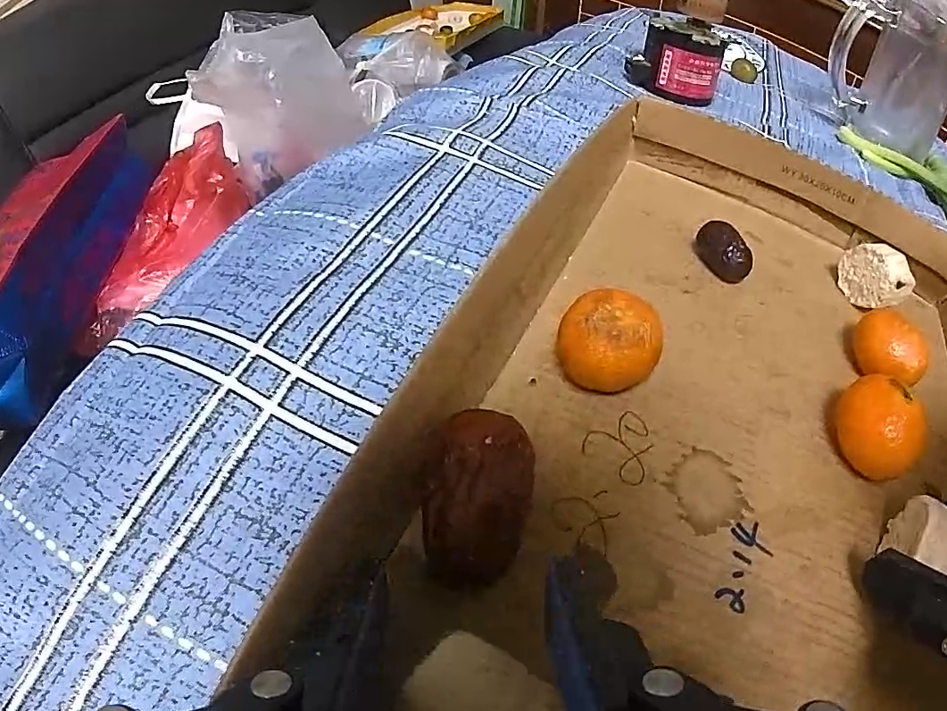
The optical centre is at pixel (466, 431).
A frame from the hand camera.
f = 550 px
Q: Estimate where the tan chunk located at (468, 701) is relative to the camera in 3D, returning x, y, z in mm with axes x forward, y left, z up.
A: (115, 0, -61)
